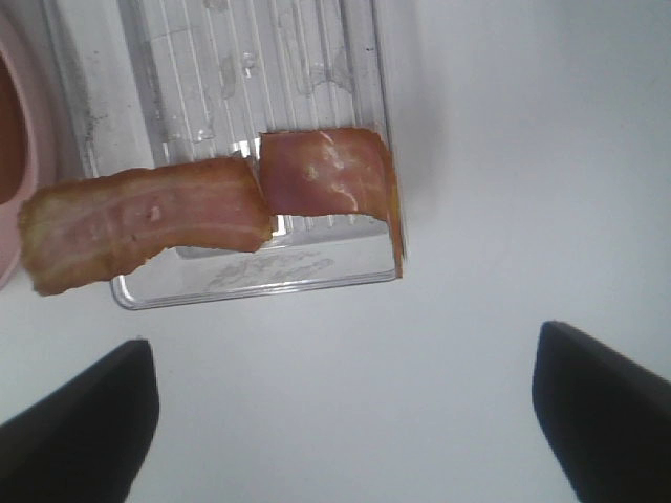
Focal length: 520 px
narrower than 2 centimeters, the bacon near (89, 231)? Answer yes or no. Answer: No
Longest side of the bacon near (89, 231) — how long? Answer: 10.5 centimeters
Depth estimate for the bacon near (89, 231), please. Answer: 21.8 centimeters
